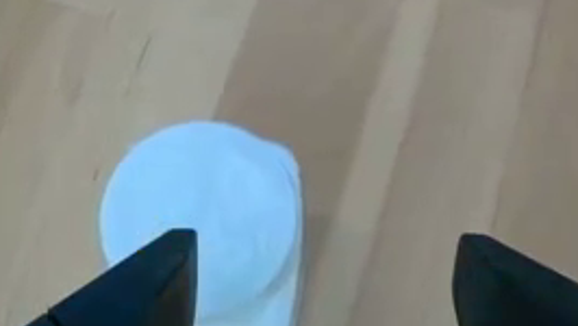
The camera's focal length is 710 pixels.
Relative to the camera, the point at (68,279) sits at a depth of 21.9 cm.
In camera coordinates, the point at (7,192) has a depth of 22.8 cm.
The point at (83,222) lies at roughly 22.4 cm from the camera.
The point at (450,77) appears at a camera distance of 23.3 cm.
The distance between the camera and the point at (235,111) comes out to 23.3 cm.
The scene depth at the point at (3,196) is 22.7 cm.
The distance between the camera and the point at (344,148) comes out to 22.8 cm.
